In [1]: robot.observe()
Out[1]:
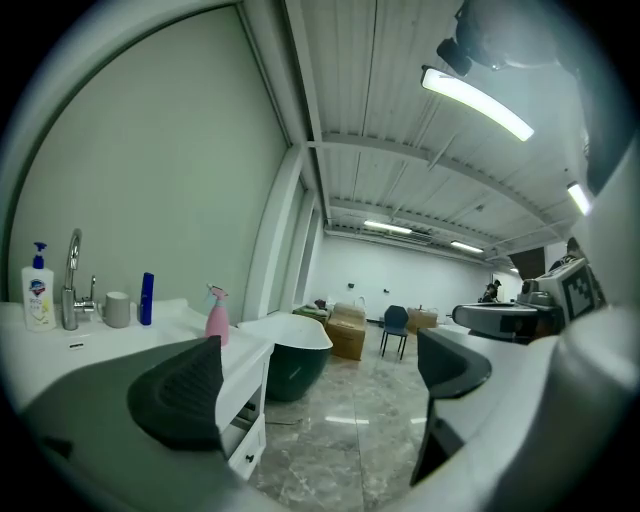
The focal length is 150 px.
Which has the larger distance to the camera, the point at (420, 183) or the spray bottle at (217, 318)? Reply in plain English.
The point at (420, 183) sits farther back.

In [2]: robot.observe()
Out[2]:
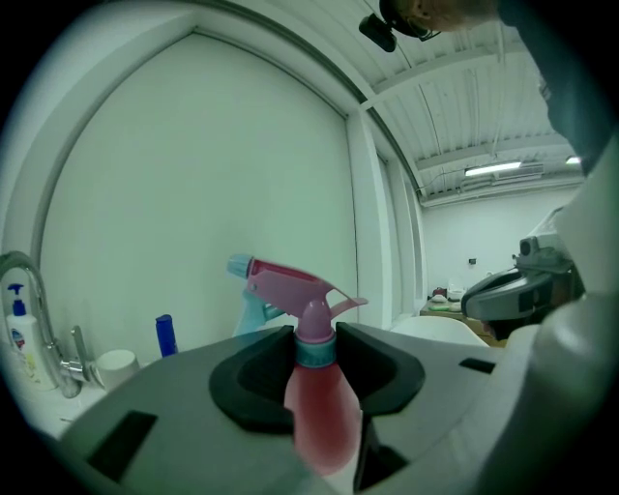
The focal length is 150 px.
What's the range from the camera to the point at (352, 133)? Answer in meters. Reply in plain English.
Maybe 1.18 m.

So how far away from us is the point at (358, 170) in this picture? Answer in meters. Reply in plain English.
Close to 1.12 m.

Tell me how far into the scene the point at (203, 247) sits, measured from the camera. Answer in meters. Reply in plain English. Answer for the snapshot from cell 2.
The depth is 0.39 m.

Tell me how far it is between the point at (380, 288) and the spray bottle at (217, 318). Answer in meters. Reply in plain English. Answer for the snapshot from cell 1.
4.28 m or so.

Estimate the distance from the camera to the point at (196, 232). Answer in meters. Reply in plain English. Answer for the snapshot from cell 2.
I'd estimate 0.38 m.

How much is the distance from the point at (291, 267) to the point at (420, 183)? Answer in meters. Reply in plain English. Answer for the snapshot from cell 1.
roughly 2.62 m

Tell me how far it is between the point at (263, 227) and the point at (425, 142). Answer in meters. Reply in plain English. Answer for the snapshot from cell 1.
Looks like 2.22 m.

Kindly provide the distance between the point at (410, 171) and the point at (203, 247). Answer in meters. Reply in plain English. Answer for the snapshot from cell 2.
Somewhere around 3.29 m.

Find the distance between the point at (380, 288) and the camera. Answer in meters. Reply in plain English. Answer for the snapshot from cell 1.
About 4.12 m.

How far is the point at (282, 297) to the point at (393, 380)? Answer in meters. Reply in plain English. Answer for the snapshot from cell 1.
Estimated: 1.92 m.

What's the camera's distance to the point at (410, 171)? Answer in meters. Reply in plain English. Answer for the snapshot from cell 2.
2.30 m or so.

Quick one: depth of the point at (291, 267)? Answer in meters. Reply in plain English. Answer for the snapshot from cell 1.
It's 2.41 m away.

